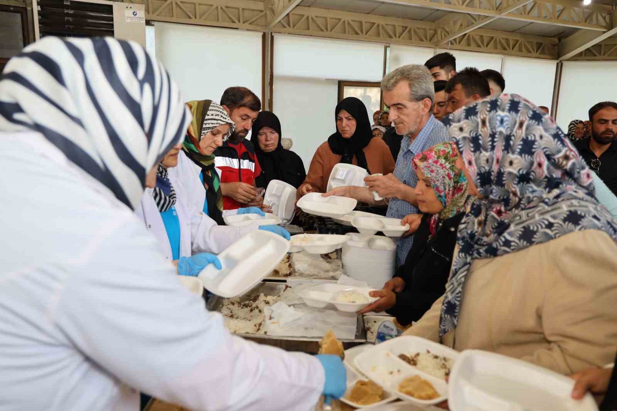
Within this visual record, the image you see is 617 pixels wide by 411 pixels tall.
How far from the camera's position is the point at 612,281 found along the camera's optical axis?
823 millimetres

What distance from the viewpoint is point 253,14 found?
22.9ft

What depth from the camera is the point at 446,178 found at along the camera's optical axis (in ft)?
5.19

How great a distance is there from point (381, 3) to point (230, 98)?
213 inches

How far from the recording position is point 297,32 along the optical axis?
7.15 m

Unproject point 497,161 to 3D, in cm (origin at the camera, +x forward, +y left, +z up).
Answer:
(102, -46, 11)

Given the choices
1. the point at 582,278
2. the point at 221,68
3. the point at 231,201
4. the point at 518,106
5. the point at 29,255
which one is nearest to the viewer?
the point at 29,255

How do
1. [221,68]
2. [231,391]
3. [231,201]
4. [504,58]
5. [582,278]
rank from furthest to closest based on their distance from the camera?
[504,58]
[221,68]
[231,201]
[582,278]
[231,391]

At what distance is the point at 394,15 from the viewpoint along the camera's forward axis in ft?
25.3

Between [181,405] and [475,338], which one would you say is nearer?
[181,405]

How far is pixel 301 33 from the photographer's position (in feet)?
23.5

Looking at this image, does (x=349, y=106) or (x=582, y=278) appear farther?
(x=349, y=106)

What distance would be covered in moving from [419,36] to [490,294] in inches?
314

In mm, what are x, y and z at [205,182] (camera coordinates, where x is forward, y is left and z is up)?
(2268, 552, 124)

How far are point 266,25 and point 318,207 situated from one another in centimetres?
562

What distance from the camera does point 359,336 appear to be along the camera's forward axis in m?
1.40

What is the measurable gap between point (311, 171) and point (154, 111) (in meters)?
2.57

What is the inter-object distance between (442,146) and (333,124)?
20.6 feet

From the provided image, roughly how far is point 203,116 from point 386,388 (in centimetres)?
159

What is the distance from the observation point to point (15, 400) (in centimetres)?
58

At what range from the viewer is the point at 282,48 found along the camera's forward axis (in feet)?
23.5

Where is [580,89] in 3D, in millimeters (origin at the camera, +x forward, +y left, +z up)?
(8812, -5667, 2423)

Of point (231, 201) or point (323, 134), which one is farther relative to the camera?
point (323, 134)
